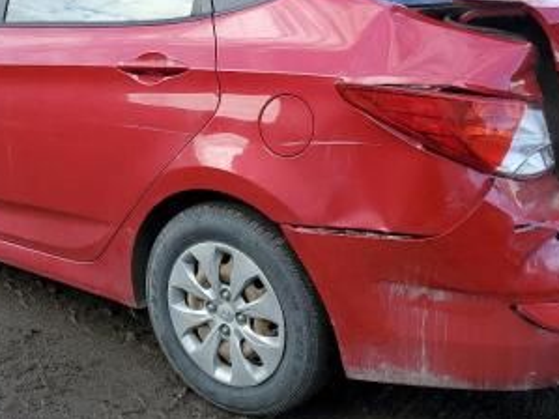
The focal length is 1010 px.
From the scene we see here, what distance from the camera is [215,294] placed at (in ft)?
10.3

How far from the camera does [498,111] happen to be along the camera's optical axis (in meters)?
2.65

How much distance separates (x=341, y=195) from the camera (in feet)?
9.13

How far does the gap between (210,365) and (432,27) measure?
4.11ft

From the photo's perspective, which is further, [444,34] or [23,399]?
[23,399]

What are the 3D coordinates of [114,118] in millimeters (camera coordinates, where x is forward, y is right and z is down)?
(3186, -523, -288)

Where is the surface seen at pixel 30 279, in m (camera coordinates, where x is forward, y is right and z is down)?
(4.25, -1.05, 0.30)

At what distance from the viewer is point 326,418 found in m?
3.21

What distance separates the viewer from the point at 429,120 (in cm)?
267

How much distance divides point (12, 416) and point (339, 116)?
1440 mm

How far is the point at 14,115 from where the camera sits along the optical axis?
11.4 ft

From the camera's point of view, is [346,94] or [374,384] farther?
[374,384]

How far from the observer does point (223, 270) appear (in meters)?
3.09

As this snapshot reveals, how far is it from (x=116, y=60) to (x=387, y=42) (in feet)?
2.99

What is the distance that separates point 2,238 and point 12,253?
0.07 m

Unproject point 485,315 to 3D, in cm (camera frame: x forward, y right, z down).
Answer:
(275, 53, 27)

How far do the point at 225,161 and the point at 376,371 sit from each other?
2.38 feet

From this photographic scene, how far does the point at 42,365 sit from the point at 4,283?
77 cm

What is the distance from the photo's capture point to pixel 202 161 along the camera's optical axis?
9.78ft

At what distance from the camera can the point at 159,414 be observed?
3.26 metres
